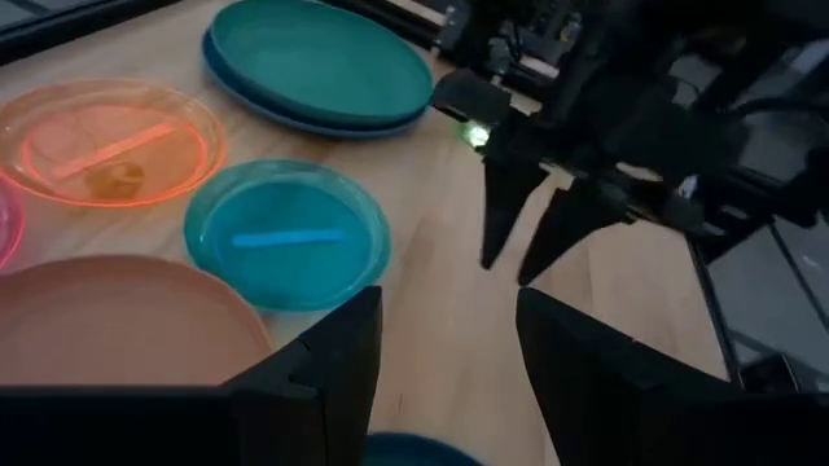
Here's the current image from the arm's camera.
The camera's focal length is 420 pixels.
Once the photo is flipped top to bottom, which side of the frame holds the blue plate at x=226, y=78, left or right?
left
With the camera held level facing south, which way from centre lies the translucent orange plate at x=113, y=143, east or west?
east
